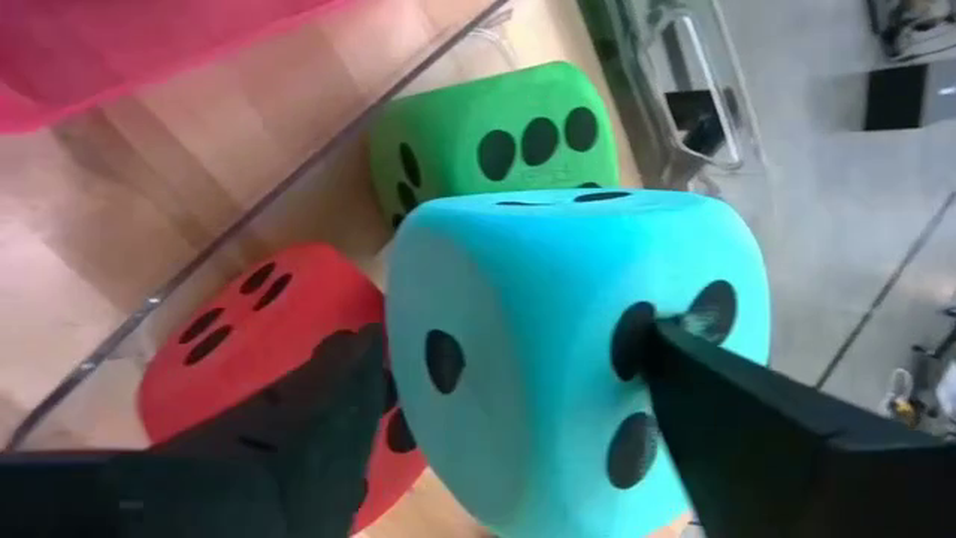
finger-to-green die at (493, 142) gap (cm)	8.1
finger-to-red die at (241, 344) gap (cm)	9.0
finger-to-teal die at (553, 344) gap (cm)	1.6
